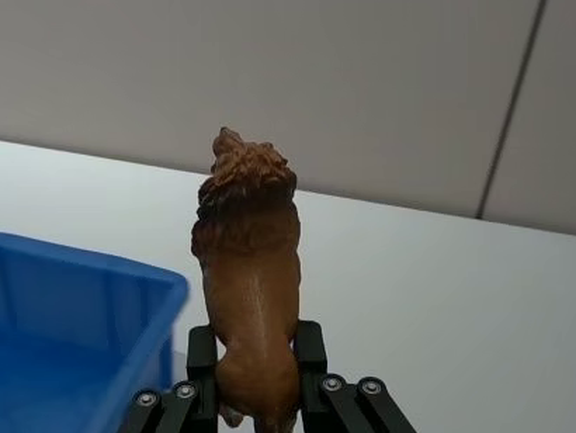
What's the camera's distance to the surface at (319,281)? ~17.3 inches
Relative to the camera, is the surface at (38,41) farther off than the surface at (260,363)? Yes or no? Yes
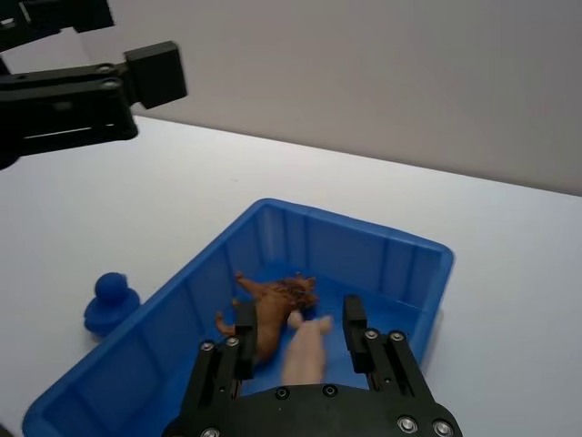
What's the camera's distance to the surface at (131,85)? ~4.9 inches
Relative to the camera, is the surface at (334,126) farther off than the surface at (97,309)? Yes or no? Yes
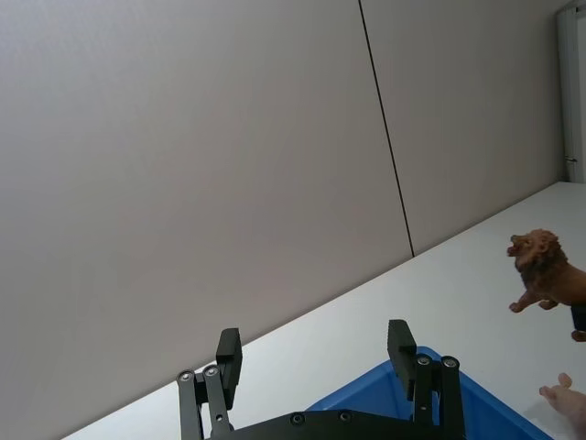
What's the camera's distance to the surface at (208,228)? ~20.6 inches
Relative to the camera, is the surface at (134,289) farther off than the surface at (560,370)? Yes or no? Yes
